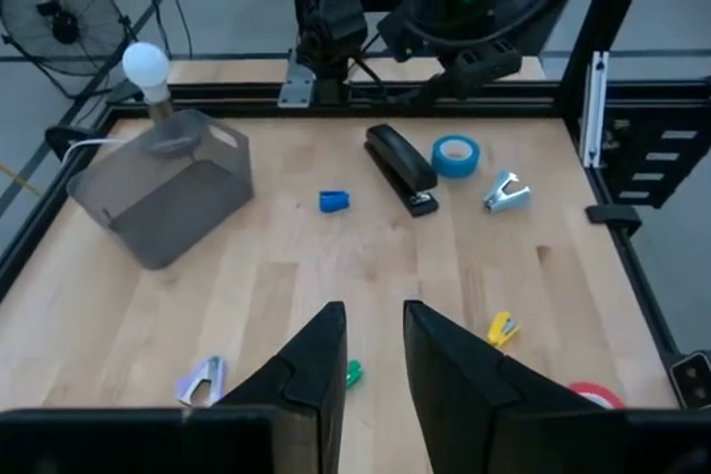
Tell me how wide the blue tape roll at <456, 152> is.
1) 12.8 centimeters 2) 6.3 centimeters
2
Estimate the real-world distance between the black stapler at <406, 170> and the blue tape roll at <456, 152>.
1) 5.2 centimeters 2) 11.2 centimeters
2
